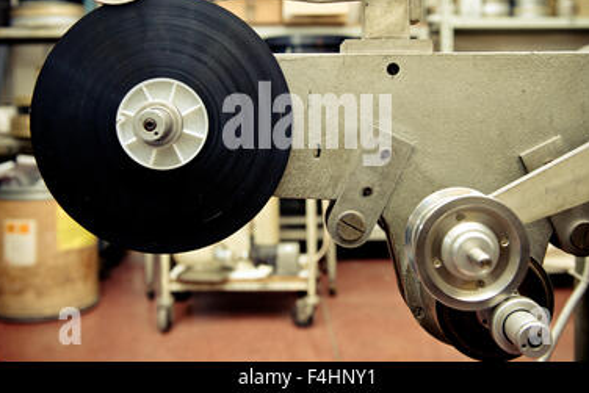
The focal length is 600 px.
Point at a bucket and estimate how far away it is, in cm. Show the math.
Pixel: (38, 257)
Edges: (10, 188), (58, 317)
Apparent size = √((58 - 10)² + (317 - 188)²) = 138 px
Actual size ≈ 46.5 cm
Distance = focal length × actual size / apparent size = 600 × 46.5 / 138 = 202.2 cm
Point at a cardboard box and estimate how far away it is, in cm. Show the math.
Pixel: (315, 13)
Edges: (282, 13), (348, 14)
Apparent size = √((348 - 282)² + (14 - 13)²) = 66 px
Actual size ≈ 25.8 cm
Distance = focal length × actual size / apparent size = 600 × 25.8 / 66 = 234.5 cm
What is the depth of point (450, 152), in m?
0.922
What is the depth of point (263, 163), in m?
0.896
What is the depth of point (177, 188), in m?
0.890
